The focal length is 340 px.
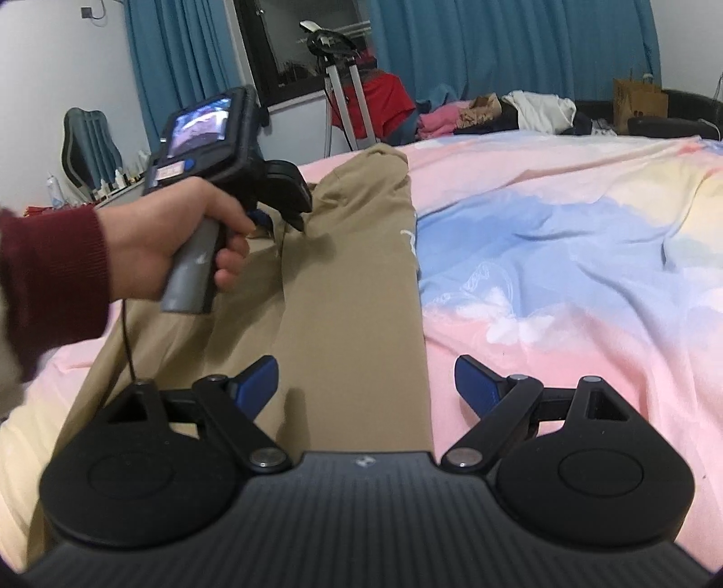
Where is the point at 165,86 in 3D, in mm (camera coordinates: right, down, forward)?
(-1257, -1212, 1546)

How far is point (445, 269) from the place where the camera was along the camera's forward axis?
294mm

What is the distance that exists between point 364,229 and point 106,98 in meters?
2.082

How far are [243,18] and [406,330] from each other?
2230 mm

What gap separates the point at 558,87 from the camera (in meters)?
1.308

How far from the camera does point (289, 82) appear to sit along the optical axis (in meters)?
1.719

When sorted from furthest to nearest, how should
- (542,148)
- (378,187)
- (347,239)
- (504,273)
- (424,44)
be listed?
(424,44), (542,148), (378,187), (347,239), (504,273)

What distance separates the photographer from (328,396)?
19.8 centimetres

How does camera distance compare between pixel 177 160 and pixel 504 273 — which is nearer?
pixel 177 160

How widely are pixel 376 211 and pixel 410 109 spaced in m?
1.103

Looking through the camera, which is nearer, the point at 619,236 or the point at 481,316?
the point at 481,316

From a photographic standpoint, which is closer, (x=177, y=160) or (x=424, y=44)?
(x=177, y=160)

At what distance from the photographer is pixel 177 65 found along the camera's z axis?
1476 millimetres

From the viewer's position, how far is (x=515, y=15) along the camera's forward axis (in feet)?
3.780

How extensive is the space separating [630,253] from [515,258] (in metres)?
0.126

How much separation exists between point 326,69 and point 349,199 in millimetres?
933

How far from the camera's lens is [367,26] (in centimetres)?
146.1

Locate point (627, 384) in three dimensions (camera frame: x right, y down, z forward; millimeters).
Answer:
(159, 63, 153)

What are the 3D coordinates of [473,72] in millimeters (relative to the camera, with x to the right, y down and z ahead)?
(530, -1043, 1383)

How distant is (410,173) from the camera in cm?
49.6

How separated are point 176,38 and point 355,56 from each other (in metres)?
1.237

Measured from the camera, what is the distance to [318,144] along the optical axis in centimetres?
177.5

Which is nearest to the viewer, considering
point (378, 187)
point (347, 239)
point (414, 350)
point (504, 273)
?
point (414, 350)
